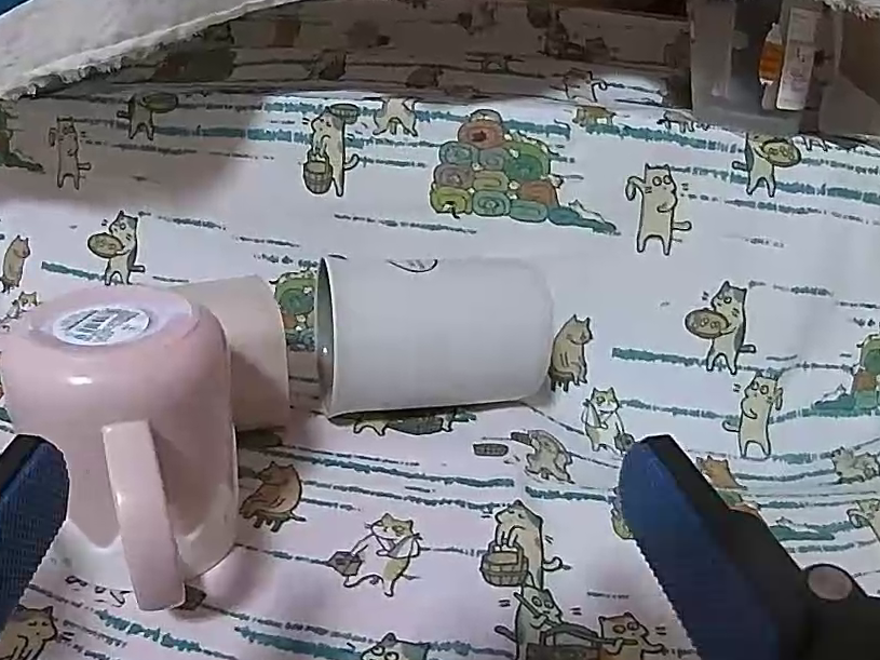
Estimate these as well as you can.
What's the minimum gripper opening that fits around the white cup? about 7.3 cm
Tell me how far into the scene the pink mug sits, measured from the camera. about 18.3 cm
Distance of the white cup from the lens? about 30.2 cm
